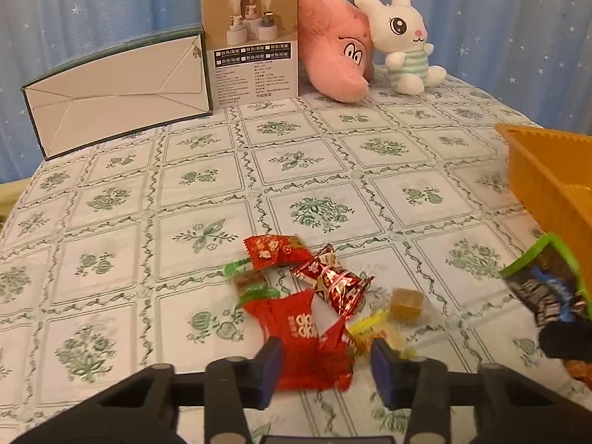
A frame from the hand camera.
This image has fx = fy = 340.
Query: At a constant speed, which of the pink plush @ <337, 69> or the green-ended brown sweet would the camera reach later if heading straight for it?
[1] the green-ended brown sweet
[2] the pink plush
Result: [2]
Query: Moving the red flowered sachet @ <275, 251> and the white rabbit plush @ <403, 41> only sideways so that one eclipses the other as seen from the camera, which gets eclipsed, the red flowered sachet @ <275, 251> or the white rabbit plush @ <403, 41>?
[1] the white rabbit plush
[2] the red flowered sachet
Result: [1]
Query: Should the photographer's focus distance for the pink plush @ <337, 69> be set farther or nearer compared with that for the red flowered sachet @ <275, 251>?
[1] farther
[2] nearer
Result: [1]
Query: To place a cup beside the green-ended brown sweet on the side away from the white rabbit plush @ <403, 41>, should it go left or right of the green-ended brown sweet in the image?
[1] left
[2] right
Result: [1]
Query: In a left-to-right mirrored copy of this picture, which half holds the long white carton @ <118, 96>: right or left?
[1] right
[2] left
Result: [1]
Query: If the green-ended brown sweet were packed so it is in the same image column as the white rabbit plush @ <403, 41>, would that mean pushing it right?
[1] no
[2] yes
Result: [2]
